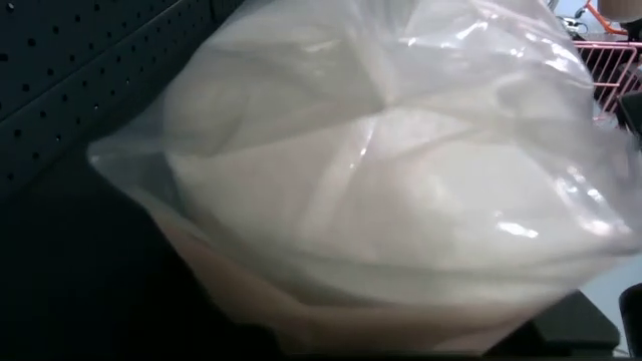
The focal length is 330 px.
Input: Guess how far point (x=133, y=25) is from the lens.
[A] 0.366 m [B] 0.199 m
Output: [A] 0.366 m
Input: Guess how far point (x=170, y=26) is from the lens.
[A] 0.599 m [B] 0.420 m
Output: [B] 0.420 m
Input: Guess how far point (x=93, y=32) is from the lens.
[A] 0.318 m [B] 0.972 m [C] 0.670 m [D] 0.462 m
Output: [A] 0.318 m
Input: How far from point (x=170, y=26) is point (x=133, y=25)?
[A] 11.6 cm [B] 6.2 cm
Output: [B] 6.2 cm
